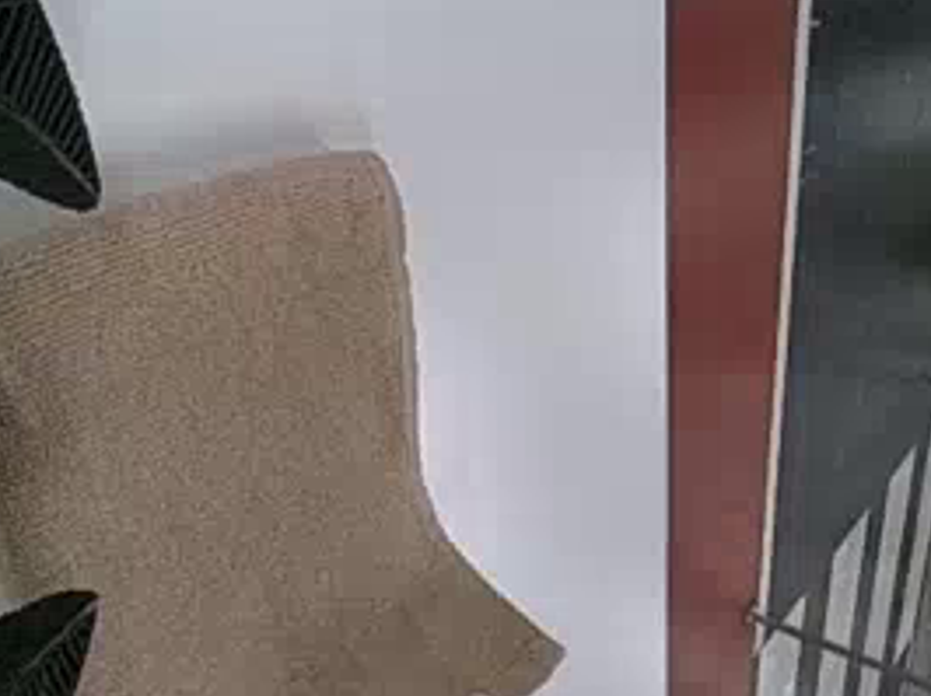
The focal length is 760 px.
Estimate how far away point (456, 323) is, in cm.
35.9
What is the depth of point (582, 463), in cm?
46.3
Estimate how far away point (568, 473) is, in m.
0.455
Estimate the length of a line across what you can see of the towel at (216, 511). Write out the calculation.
Real size ≈ 16.1 cm
Edge pixels: (4, 587), (416, 440)
Size in the image = √((416 − 4)² + (587 − 440)²) = 437 px
